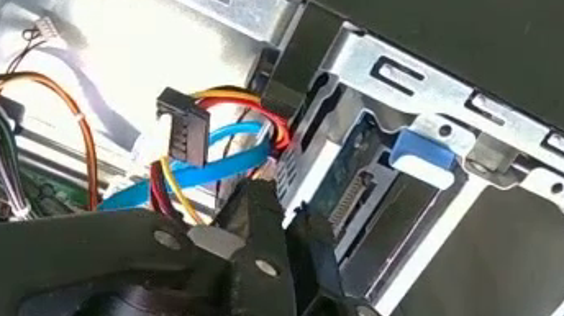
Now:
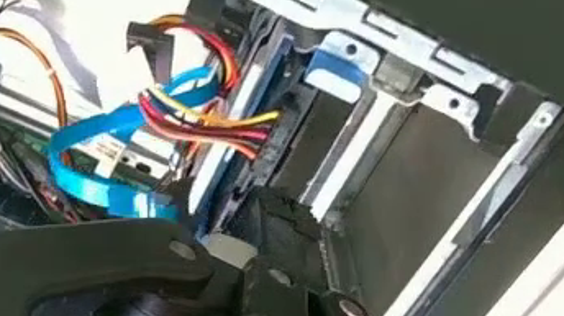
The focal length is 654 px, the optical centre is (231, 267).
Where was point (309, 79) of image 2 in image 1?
[394, 163]
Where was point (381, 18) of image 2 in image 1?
[488, 103]
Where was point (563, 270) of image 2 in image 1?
out of view
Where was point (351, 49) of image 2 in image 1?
[445, 131]
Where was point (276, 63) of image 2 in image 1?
[349, 136]
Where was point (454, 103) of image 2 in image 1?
[557, 188]
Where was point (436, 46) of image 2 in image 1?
[548, 132]
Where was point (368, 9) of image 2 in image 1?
[473, 92]
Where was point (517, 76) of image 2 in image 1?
out of view
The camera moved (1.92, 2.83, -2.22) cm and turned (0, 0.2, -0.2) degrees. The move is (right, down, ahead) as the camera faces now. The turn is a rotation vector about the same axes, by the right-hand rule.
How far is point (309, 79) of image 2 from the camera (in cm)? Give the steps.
Same point in image 1: (394, 163)
Lens distortion: small
Without the rotation = (394, 163) rotated by (0, -0.2, 0.2) degrees = (392, 164)
Disparity in y = 164 - 79 = 85 px
Pixels from centre = 164 - 267 = -103 px
Depth = (focal length * move down - pixels from centre * move ahead) / disparity = (654 * 2.83 - (-103) * (-2.22)) / 85 = (1850.82 - 228.66) / 85 = 1622.16 / 85 = 19.1 cm
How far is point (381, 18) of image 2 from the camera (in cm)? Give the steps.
Same point in image 1: (488, 103)
Lens distortion: small
Without the rotation = (488, 103) rotated by (0, -0.2, 0.2) degrees = (486, 104)
Disparity in x = 486 - 381 = 105 px
Pixels from centre = 486 - 231 = 255 px
Depth = (focal length * move right - pixels from centre * move ahead) / disparity = (654 * 1.92 - 255 * (-2.22)) / 105 = (1255.68 - (-566.1)) / 105 = 1821.78 / 105 = 17.4 cm
